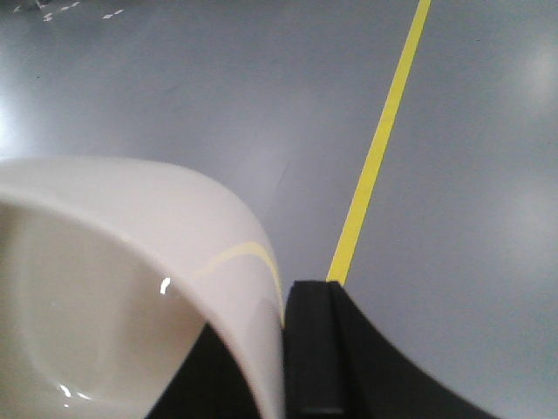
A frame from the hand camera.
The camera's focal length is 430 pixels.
[request] depth of the white bin at pixel [132, 262]
a) 0.25m b) 0.16m
[reply] b) 0.16m
[request] Tell me how far into the scene the surface at [53, 90] sits, measured from the camera.
a) 2.25m b) 1.18m
[reply] a) 2.25m
[request] What is the distance between the camera and the surface at [534, 216]?
a) 0.79m b) 1.29m
[reply] b) 1.29m
[request] Length of the straight line joining the surface at [465, 102] and the white bin at pixel [132, 262]?
a) 1.71m b) 7.30m c) 3.54m
[reply] a) 1.71m
[request] Which is the more distant of the surface at [373, 252] and the surface at [27, 182]?
a) the surface at [373, 252] b) the surface at [27, 182]
[reply] a) the surface at [373, 252]
[request] Checking: how far is the surface at [355, 231] from my camera right now?
a) 1.34m b) 0.64m
[reply] a) 1.34m
[request] How far away from the viewer does the surface at [465, 102] sit?
a) 1.64m b) 0.87m
[reply] a) 1.64m
[request] How far do you reckon the surface at [53, 90] is from the surface at [355, 231]?
a) 1.80m b) 0.88m
[reply] a) 1.80m
